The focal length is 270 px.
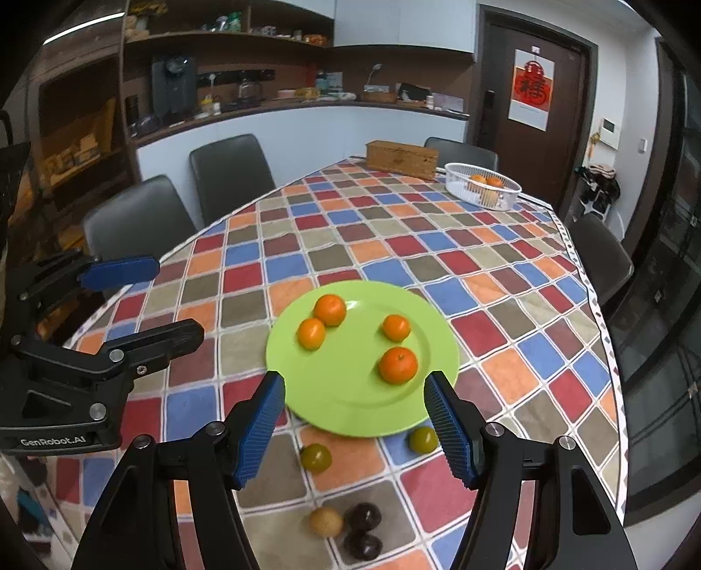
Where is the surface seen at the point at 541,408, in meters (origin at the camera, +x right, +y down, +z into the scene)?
(0.228, 0.130, 0.253)

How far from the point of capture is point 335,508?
0.608 feet

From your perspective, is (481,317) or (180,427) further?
(481,317)

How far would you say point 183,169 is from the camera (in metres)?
0.822

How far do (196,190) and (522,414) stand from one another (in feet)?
4.026

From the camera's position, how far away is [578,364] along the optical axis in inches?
11.64

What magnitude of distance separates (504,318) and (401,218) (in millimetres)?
333

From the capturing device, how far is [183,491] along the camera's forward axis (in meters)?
0.174

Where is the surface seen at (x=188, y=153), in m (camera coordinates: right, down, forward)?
(-0.664, -0.595, 0.810)

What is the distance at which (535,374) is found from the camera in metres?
0.290

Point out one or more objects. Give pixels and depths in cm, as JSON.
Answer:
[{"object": "tan fruit", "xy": [325, 520], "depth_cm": 16.0}, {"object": "green plate", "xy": [342, 408], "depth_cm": 25.0}]

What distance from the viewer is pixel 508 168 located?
5.947 feet

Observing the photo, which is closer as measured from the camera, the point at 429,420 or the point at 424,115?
the point at 429,420

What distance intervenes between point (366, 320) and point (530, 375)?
0.233 m

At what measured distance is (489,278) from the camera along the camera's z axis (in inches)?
17.21

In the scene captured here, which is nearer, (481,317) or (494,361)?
(494,361)

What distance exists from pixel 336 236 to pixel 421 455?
41.1 centimetres

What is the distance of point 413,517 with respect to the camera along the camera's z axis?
17.9 centimetres
